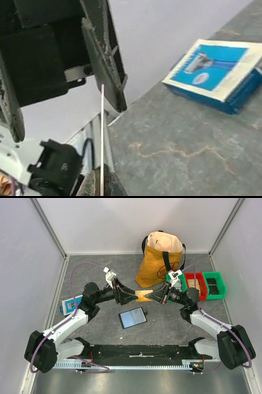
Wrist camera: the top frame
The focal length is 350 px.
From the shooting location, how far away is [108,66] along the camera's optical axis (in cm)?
19.4

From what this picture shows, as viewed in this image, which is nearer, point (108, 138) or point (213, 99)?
point (213, 99)

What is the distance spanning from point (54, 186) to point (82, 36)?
0.322m

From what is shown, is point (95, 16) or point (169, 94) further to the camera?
point (169, 94)

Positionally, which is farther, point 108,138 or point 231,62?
point 108,138

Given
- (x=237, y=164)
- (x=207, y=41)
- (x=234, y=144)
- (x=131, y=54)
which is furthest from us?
(x=131, y=54)

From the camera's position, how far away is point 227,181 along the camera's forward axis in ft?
1.473

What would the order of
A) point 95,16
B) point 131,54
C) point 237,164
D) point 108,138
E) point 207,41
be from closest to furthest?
point 95,16 → point 237,164 → point 207,41 → point 108,138 → point 131,54

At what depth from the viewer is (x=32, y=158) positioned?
1.690 ft

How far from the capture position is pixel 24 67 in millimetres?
242

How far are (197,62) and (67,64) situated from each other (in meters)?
0.426

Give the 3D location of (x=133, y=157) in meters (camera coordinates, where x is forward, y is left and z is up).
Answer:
(0.635, -0.005, -0.110)

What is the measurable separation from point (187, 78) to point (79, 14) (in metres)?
0.410

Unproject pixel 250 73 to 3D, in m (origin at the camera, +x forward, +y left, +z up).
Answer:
(0.520, -0.172, 0.033)

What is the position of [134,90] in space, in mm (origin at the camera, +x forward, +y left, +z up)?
(847, -8, 18)

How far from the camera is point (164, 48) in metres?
0.810

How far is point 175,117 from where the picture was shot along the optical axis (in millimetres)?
630

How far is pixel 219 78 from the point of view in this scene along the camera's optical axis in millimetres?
563

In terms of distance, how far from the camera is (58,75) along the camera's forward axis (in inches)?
9.79

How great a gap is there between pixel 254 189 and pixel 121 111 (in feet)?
0.945

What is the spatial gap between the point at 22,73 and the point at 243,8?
25.88 inches

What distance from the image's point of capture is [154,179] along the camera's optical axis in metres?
0.552

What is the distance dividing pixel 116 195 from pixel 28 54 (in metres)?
0.159
